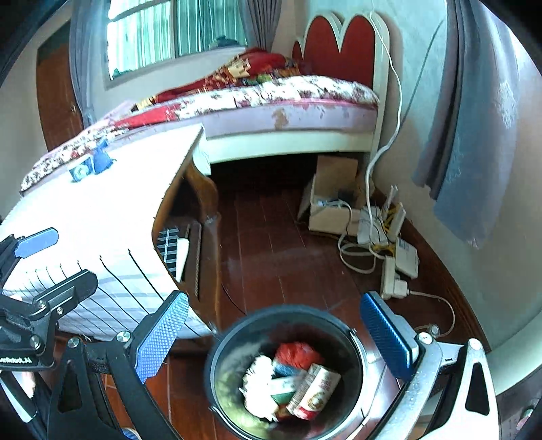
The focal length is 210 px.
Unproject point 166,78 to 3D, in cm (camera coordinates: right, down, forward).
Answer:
(-102.6, -149.3, 139.9)

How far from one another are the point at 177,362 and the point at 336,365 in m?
0.41

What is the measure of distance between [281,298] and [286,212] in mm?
412

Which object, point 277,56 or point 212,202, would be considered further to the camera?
point 277,56

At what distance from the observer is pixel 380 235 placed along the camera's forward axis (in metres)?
0.71

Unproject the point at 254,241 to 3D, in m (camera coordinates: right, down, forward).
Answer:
(-0.070, 0.030, 0.774)

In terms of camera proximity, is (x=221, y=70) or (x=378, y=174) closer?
(x=378, y=174)

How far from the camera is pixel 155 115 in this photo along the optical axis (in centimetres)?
56.0

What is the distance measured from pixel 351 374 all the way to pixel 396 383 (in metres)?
0.27

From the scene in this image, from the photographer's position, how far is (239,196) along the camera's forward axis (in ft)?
3.31

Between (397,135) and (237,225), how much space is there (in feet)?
2.51

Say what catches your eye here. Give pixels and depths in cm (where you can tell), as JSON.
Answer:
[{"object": "bed", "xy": [287, 101], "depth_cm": 62.6}, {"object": "cardboard box", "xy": [328, 210], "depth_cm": 72.5}, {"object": "can", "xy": [314, 389], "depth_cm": 28.3}, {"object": "grey curtain", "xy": [474, 136]}, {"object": "black round bin", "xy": [224, 339], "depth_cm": 28.1}]

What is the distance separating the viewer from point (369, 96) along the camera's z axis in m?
0.62

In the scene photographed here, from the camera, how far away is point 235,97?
23.06 inches

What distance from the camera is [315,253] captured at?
0.72m

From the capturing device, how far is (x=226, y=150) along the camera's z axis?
2.304ft

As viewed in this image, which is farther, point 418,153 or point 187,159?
point 418,153

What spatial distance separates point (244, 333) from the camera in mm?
318
